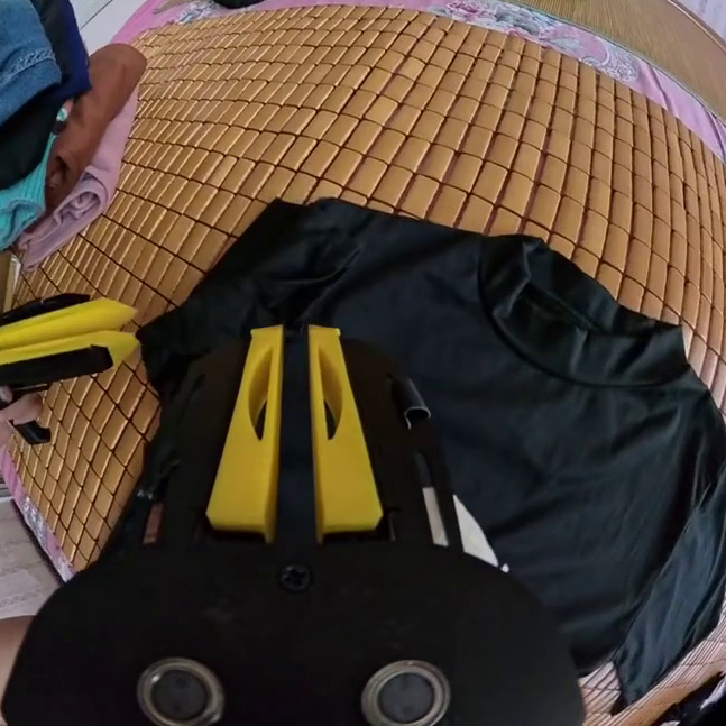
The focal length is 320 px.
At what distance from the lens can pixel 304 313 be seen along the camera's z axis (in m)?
0.222

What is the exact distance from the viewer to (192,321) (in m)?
0.218

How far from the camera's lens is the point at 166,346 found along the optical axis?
218 millimetres

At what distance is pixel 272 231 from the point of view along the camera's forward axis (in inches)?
9.30

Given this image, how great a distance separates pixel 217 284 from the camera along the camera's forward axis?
22.5 centimetres

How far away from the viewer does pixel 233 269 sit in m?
0.231

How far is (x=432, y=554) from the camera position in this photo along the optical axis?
0.054m

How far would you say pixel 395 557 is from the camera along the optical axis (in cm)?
5.3
